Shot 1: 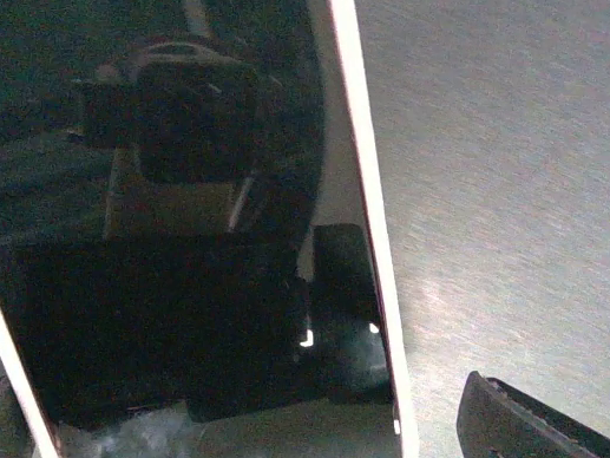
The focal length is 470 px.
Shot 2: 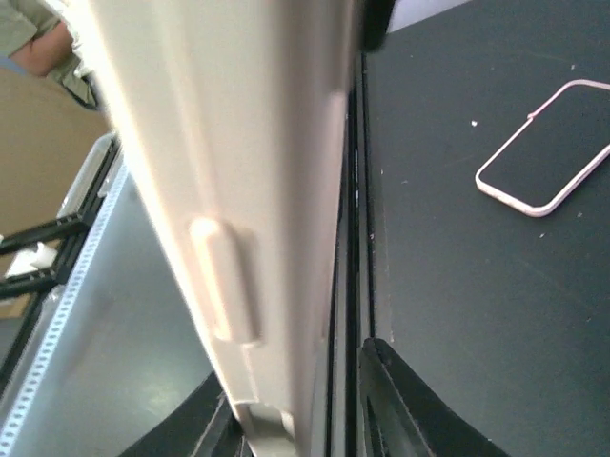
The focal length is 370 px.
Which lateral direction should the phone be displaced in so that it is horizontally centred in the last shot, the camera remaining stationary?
left
